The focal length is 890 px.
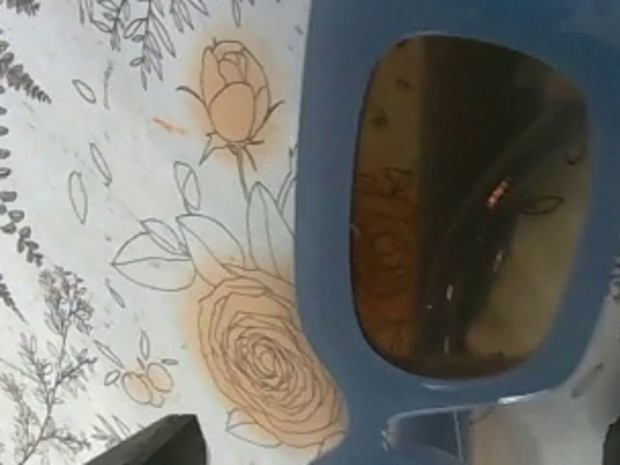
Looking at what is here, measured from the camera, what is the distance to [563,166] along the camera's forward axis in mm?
114

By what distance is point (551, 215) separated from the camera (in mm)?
116

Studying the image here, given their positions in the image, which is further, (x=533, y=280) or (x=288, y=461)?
(x=288, y=461)

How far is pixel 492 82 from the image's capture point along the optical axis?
0.11 metres

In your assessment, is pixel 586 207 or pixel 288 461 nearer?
pixel 586 207

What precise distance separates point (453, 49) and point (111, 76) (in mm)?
93

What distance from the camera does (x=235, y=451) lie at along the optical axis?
0.683 feet

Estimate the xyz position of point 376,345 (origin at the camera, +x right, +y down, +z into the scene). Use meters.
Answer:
(0.010, 0.017, 0.130)

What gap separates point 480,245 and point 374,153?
19 mm

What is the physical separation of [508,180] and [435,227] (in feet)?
0.04

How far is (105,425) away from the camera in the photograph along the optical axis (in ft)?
0.78

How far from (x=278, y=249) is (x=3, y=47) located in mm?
76

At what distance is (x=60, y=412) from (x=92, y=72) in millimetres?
104

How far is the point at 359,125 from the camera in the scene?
0.386 feet

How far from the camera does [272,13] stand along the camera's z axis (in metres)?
0.16

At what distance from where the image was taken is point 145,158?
18.7 cm

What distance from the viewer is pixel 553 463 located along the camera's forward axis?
0.15 meters

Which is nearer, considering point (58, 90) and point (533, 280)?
point (533, 280)

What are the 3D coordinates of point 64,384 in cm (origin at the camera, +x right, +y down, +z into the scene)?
(-6.5, 4.1, 24.0)

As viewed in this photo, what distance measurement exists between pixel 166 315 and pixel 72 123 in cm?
4.6

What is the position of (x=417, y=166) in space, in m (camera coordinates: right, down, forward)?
(0.015, -0.009, 0.119)
